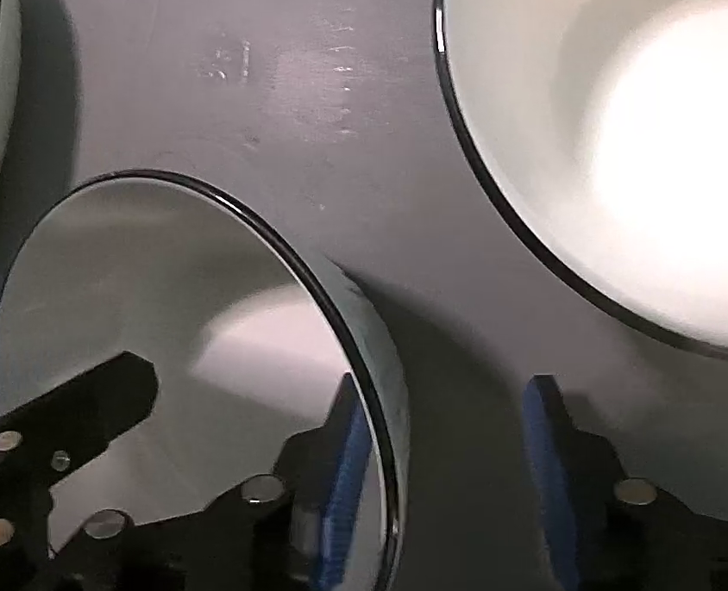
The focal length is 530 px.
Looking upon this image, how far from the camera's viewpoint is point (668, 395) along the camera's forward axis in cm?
11.8

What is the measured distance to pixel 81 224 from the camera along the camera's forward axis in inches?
4.22

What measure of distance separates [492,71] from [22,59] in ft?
0.716

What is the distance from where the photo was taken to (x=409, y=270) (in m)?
0.138

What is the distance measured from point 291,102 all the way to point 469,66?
0.081m

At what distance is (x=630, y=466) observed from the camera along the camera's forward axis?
0.404ft

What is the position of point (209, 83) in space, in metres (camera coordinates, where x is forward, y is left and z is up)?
(0.154, 0.051, 0.066)

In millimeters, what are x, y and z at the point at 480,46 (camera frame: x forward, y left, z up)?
(80, -19, 41)

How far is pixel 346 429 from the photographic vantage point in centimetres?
9.3

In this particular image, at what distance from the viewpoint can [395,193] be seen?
0.452ft

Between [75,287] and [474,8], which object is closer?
[474,8]

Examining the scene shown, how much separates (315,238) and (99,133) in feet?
0.322

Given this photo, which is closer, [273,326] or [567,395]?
[567,395]

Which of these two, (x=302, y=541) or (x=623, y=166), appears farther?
(x=623, y=166)

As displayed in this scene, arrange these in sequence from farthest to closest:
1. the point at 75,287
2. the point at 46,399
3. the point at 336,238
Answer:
1. the point at 336,238
2. the point at 75,287
3. the point at 46,399

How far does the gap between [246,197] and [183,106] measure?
41 millimetres

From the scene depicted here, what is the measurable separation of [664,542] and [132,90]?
0.195 metres

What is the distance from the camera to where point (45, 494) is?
0.084m

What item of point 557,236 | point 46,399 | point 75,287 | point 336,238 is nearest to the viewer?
point 557,236

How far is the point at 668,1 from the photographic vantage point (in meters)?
0.099

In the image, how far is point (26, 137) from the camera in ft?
0.614

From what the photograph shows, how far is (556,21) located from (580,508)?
9.8cm

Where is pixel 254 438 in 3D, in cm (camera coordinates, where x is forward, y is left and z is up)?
(15.6, 3.4, -4.3)
